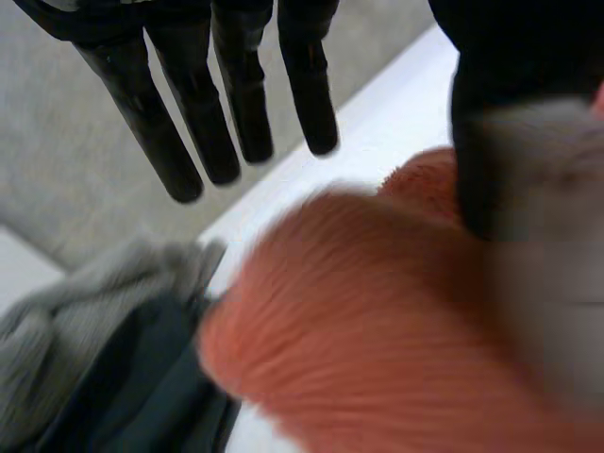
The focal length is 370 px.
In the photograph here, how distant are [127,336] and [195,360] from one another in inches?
2.66

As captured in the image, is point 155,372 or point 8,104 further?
point 8,104

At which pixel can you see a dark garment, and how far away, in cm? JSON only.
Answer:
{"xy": [142, 378], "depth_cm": 21.6}

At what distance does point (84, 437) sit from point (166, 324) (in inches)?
2.87

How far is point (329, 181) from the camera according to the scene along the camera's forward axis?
0.34 m

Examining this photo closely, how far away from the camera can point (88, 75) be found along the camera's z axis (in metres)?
0.50

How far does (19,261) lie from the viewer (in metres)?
0.53

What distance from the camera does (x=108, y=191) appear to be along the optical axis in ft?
1.84

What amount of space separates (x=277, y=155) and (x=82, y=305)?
0.38 m

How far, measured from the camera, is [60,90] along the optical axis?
0.51 meters

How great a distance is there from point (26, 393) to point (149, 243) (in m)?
0.13

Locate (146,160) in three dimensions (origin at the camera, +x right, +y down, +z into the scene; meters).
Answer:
(-0.235, -0.104, 0.555)

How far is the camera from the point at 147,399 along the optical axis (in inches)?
7.69

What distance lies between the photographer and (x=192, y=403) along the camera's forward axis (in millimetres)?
185

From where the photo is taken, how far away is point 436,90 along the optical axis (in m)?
0.32

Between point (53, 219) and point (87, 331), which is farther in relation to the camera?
point (53, 219)

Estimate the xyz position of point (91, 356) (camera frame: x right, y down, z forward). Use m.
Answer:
(-0.126, 0.076, 0.219)
